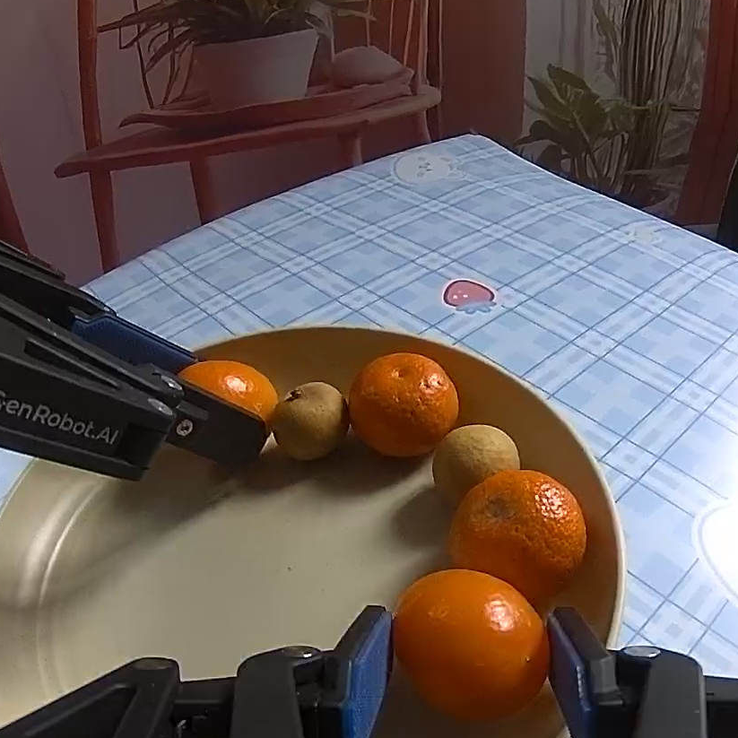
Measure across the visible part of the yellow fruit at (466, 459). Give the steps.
Real span ~ 2.6 cm
Edges: (434, 479), (508, 436)
Apparent span = sqrt((508 - 434)**2 + (479 - 436)**2) = 86 px
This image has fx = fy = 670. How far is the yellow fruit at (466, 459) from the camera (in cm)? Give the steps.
Distance = focal length * real span / apparent span = 670 * 2.6 / 86 = 20.3 cm
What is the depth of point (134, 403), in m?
0.13
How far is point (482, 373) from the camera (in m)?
0.23
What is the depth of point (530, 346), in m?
0.29
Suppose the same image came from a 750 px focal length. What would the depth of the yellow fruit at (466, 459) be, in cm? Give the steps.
Distance = focal length * real span / apparent span = 750 * 2.6 / 86 = 22.7 cm
